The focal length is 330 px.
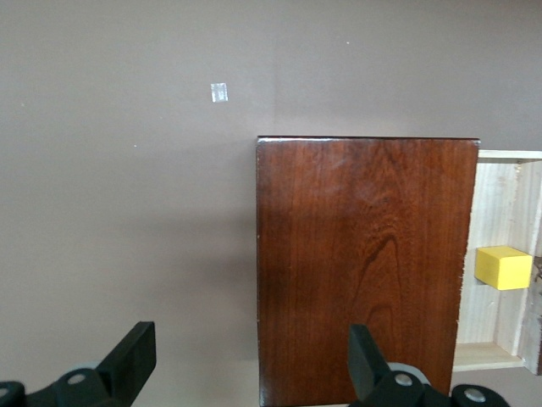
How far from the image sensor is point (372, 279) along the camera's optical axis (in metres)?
0.395

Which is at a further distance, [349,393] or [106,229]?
[106,229]

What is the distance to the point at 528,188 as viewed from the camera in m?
0.474

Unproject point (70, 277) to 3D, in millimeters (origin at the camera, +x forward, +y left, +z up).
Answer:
(580, 362, -126)

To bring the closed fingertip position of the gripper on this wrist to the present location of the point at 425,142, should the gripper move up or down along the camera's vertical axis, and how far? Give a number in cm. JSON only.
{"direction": "up", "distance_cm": 13.5}

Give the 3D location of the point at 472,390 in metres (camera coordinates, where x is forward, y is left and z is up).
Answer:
(0.096, -0.058, -0.054)

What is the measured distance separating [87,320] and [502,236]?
0.720m

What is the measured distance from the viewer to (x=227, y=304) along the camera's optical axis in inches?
24.04

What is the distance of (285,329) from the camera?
398 mm

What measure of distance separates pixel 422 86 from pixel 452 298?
1.174 ft

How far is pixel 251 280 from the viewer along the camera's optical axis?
1.984 ft

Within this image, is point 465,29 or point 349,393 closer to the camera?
point 349,393

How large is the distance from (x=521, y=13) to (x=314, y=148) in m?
0.496

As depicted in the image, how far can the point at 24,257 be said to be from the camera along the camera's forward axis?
1.860 feet

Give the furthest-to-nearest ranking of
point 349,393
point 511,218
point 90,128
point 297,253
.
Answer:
point 90,128 → point 511,218 → point 349,393 → point 297,253

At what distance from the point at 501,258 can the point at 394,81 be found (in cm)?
32.4

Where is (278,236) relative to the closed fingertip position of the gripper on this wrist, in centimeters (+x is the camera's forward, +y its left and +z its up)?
(21.2, -1.6, 2.8)

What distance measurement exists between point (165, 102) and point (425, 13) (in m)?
0.456

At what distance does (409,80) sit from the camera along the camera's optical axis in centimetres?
56.0

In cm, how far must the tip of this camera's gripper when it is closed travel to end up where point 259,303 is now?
23.3

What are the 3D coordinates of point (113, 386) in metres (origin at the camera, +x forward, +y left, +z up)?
(0.116, 0.057, -0.064)

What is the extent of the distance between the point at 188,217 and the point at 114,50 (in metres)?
0.292

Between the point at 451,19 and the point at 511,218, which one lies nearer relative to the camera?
the point at 511,218

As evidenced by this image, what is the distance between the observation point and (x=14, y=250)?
564 mm

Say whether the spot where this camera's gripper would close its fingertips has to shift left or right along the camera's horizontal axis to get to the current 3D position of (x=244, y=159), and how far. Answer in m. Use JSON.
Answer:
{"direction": "left", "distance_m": 0.040}

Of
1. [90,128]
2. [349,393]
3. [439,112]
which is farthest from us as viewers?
[439,112]

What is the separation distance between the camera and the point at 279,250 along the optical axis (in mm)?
379
